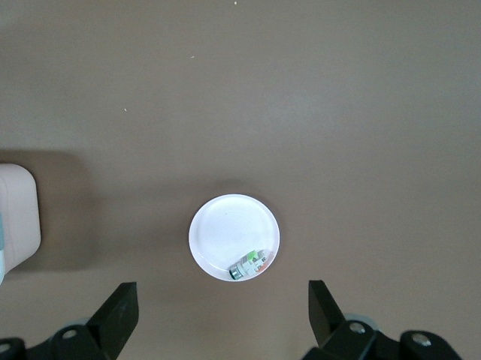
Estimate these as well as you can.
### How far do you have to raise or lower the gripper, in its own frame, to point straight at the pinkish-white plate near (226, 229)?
down: 9.0 centimeters

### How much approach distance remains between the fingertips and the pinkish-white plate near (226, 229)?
43.0 centimeters

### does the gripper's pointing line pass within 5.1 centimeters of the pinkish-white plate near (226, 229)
no

